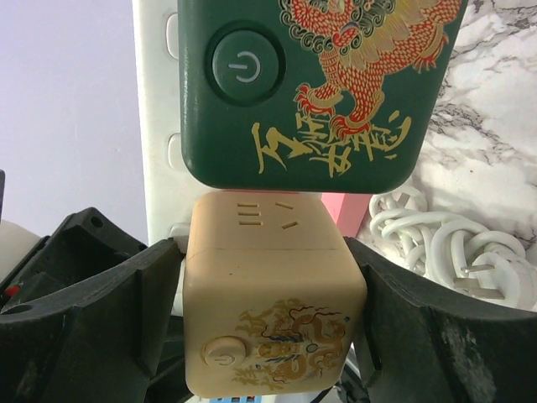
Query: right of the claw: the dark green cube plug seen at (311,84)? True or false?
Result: True
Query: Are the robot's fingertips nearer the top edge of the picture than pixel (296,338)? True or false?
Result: True
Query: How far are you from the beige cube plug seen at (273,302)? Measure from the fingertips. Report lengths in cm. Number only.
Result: 5.6
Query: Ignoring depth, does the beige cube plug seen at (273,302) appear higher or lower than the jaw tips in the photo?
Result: Lower
